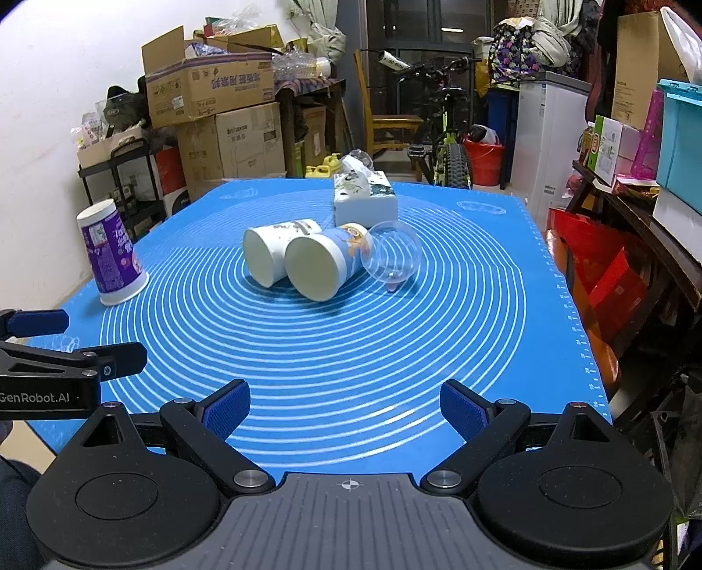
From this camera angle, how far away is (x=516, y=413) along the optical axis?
82mm

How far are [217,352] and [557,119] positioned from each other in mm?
1517

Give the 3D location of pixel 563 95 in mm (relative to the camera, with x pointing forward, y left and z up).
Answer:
(941, -911, 906)

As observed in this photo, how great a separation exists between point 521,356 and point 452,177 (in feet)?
2.140

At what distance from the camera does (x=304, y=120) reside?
1.472 meters

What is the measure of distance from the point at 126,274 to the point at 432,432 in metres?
0.393

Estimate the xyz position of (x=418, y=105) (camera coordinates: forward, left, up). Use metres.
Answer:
(2.611, -0.671, 1.927)

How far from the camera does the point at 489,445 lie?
0.224 feet

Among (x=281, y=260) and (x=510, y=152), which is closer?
(x=281, y=260)

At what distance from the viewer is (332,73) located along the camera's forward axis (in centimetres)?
164.3

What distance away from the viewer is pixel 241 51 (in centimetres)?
101.7

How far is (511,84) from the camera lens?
1.430m

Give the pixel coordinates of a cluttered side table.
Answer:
(636, 228)

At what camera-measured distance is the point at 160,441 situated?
0.079m

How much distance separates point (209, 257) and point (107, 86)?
1.296 m

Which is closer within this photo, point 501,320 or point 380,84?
point 501,320

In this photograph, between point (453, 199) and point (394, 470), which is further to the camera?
point (453, 199)

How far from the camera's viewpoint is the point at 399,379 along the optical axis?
10.16 inches
